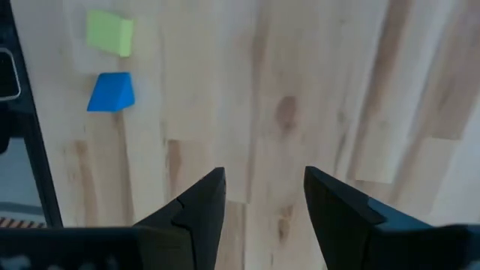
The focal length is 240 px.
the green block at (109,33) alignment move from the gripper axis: Left by 0.13 m; up by 0.06 m
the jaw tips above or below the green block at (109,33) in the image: Below
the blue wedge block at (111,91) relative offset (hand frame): Left by 0.13 m; up by 0.02 m; forward by 0.12 m
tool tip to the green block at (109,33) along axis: 0.13 m
